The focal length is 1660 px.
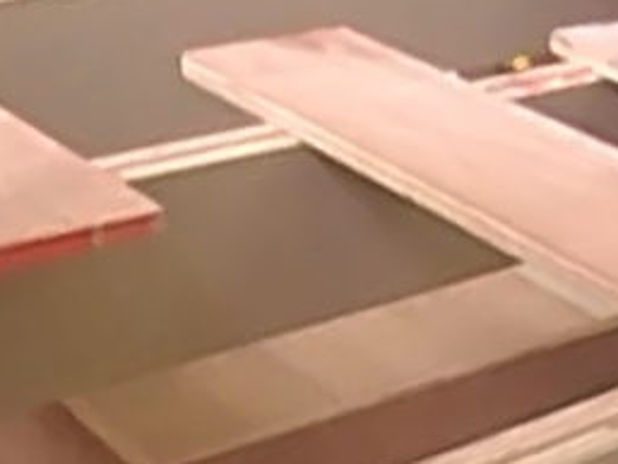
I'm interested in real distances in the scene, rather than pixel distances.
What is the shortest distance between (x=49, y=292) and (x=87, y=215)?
0.356 meters

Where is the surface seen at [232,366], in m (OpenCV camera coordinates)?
(-0.072, 0.125, 1.541)

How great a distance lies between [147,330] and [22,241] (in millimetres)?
325

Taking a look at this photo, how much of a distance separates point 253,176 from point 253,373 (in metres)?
0.406

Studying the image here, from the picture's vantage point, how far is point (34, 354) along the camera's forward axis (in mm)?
1287

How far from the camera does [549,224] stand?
99.1 cm

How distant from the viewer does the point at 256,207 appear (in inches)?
46.26

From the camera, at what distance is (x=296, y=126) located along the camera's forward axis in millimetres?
1110

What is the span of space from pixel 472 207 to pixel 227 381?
0.557 metres

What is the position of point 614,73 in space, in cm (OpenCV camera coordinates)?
(22.8, -11.8, 126.3)

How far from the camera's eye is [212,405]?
150.8cm

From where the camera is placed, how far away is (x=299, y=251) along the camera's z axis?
116.6cm

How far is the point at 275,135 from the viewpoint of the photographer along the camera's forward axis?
111.9 centimetres

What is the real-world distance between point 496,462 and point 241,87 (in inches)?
18.57

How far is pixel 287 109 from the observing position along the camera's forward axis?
3.668 feet

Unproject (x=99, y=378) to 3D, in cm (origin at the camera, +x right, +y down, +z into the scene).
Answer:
(-15.9, 11.1, 125.4)

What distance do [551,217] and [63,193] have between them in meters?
0.289

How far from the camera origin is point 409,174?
1051mm
